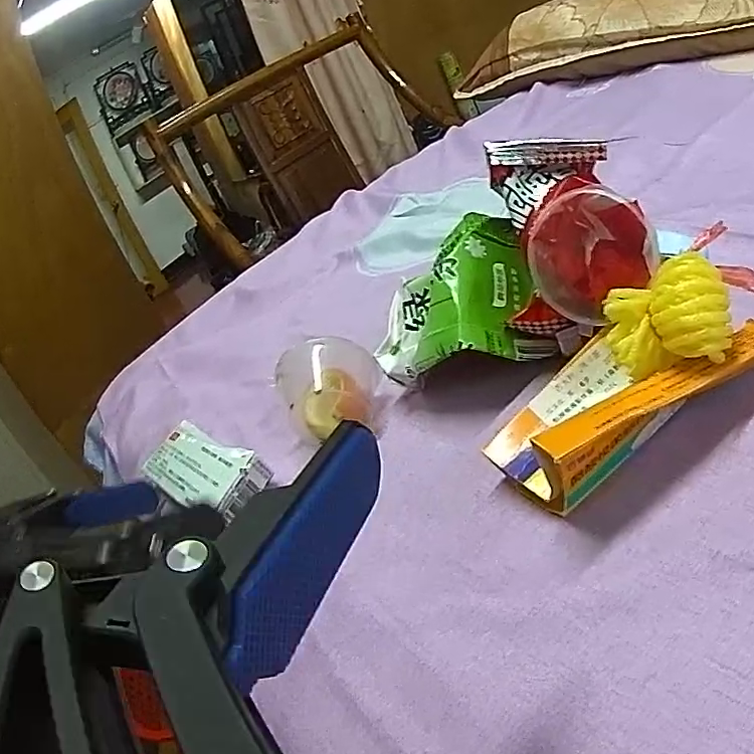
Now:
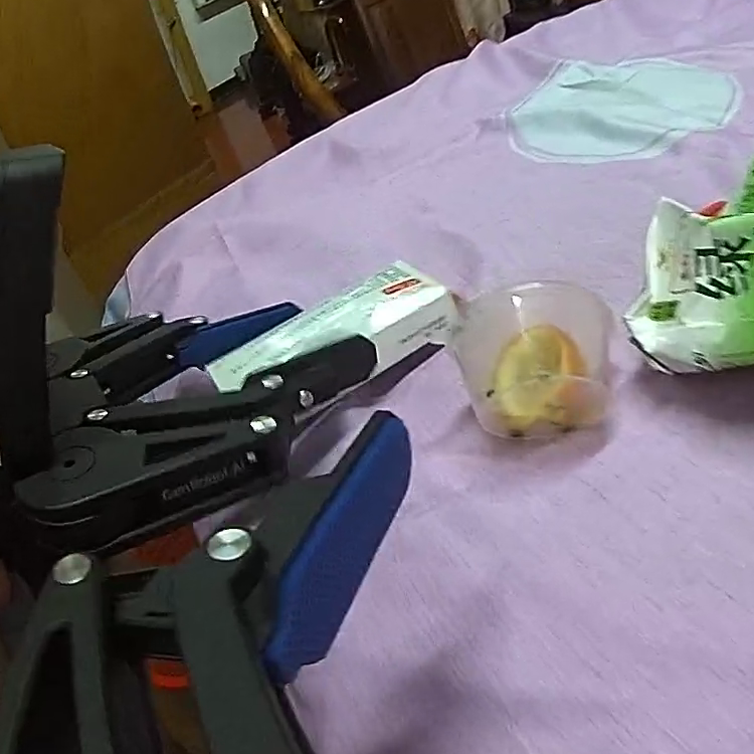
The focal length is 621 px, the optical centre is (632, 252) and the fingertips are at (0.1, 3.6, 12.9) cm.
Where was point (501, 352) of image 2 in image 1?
[306, 388]
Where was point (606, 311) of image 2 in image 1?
[368, 355]
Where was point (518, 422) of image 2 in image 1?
[320, 430]
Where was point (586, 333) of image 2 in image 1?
[356, 369]
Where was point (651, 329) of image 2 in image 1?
[390, 360]
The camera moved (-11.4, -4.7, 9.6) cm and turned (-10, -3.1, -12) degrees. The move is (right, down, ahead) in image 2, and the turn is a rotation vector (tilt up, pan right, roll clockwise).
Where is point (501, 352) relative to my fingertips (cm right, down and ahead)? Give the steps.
In image 1: (306, 388)
Lens distortion: too large to triangulate
Estimated depth ~ 19.1 cm
Right of the camera = (x - centre x) * depth / focal length = (501 - 632) * 19.1 / 621 = -4.0 cm
Down from the camera = (y - centre y) * depth / focal length = (352 - 252) * 19.1 / 621 = 3.1 cm
Offset = (right, down, depth) - fingertips = (-4.0, 3.1, 19.1) - (0.1, 3.6, 12.9) = (-4.1, -0.5, 6.2) cm
Between the fingers? no
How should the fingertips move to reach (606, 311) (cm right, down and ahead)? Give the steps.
In image 1: (368, 355)
Lens distortion: too large to triangulate
Estimated depth ~ 20.0 cm
Right of the camera = (x - centre x) * depth / focal length = (606 - 632) * 20.0 / 621 = -0.8 cm
Down from the camera = (y - centre y) * depth / focal length = (311 - 252) * 20.0 / 621 = 1.9 cm
Offset = (right, down, depth) - fingertips = (-0.8, 1.9, 20.0) - (0.1, 3.6, 12.9) = (-0.9, -1.7, 7.1) cm
Between the fingers? no
